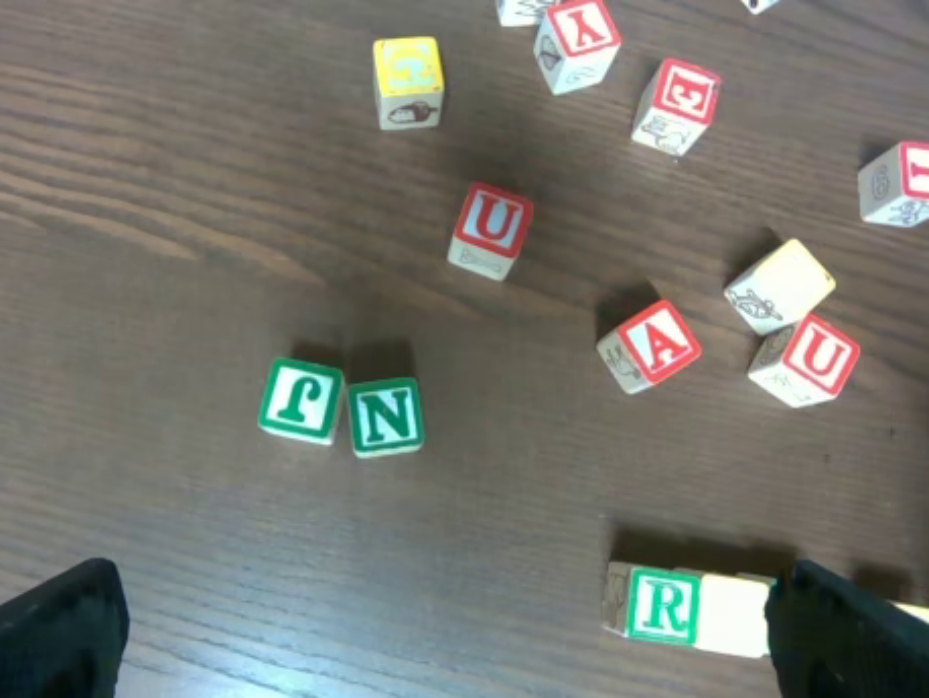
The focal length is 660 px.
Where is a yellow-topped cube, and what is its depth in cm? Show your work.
Location: (406, 72)
Opposite edges: (374, 83), (443, 83)
Size in the image = 443 - 374 = 69 px
Actual size ≈ 3.2 cm
Distance = focal length × actual size / size in the image = 660 × 3.2 / 69 = 30.6 cm
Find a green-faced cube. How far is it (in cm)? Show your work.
Location: (303, 388)
Opposite edges: (294, 437), (311, 363)
Size in the image = √((311 - 294)² + (437 - 363)²) = 76 px
Actual size ≈ 3.1 cm
Distance = focal length × actual size / size in the image = 660 × 3.1 / 76 = 26.9 cm
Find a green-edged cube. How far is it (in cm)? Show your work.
Location: (650, 595)
Opposite edges: (605, 597), (697, 612)
Size in the image = √((697 - 605)² + (612 - 597)²) = 93 px
Actual size ≈ 3.8 cm
Distance = focal length × actual size / size in the image = 660 × 3.8 / 93 = 27.0 cm
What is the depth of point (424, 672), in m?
0.284
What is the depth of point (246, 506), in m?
0.291
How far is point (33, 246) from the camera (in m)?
0.306
